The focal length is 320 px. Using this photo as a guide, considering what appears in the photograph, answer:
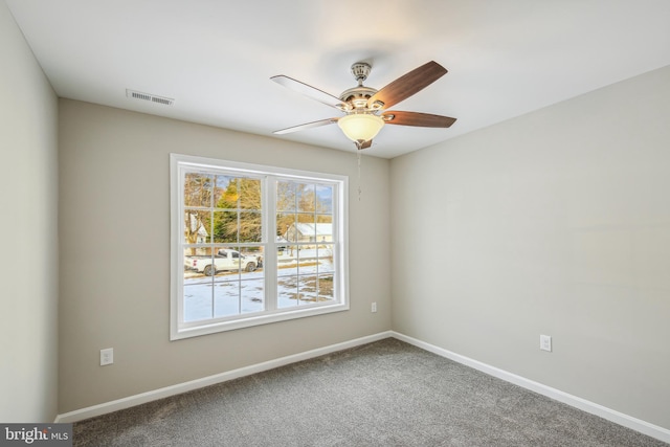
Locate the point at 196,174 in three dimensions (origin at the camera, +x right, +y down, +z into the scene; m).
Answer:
(-1.39, -0.49, 3.24)

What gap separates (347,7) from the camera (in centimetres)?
161

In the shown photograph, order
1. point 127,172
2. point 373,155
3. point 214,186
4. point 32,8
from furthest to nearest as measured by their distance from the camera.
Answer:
point 373,155
point 214,186
point 127,172
point 32,8

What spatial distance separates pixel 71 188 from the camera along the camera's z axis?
2.58 meters

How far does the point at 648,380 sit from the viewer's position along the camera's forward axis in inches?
90.7

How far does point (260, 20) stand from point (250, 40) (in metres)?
0.20

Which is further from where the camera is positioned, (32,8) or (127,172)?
(127,172)

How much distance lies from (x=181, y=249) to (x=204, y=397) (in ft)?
4.44

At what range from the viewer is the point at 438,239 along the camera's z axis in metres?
3.90

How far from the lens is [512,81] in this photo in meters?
2.39

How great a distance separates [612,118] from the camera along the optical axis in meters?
2.47

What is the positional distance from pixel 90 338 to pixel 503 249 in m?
3.77

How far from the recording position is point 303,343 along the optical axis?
12.2 feet

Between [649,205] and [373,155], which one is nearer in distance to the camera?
[649,205]

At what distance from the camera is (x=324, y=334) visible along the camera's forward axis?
3.90m

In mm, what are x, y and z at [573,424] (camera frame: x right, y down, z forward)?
(1786, 1507, 2420)

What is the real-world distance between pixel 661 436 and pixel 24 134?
4466mm

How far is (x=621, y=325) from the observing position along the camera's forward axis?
2.43m

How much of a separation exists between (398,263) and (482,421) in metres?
2.21

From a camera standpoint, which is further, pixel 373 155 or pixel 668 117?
pixel 373 155

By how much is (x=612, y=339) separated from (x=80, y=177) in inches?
172

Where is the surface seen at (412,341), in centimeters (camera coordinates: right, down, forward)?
(101, 153, 417)

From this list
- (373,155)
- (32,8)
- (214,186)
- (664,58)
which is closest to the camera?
(32,8)
